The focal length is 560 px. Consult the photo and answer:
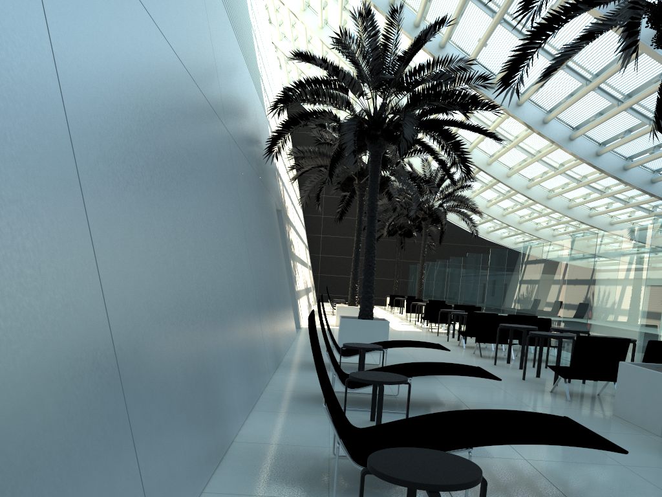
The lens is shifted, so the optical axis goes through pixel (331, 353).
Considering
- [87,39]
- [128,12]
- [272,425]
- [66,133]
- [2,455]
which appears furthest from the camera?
[272,425]

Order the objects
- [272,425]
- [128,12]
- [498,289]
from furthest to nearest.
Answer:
[498,289]
[272,425]
[128,12]

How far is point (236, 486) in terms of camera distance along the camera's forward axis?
3685mm

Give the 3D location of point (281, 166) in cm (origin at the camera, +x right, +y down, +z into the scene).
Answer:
(-166, -626, 1889)

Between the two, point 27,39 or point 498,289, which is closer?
point 27,39

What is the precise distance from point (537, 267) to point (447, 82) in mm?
5393

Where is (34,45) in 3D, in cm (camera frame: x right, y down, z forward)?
(-116, -120, 220)

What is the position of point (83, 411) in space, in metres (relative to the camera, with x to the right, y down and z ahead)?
(-0.94, 0.22, 2.14)

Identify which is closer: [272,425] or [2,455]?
[2,455]

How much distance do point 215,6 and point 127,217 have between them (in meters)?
6.61

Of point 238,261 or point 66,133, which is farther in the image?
point 238,261

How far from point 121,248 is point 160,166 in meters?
1.19

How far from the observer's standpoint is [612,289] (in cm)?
1040

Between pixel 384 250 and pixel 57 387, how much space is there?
115 feet

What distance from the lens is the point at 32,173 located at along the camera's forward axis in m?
2.03

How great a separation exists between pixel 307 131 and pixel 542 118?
819 inches

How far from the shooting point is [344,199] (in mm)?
18868

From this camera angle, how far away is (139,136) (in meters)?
3.39

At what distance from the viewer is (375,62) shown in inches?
415

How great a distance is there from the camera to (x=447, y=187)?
24138 millimetres

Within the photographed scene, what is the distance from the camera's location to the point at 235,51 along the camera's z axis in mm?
9810

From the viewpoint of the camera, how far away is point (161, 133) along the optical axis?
392cm

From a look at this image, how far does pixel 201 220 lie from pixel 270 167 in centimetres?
965
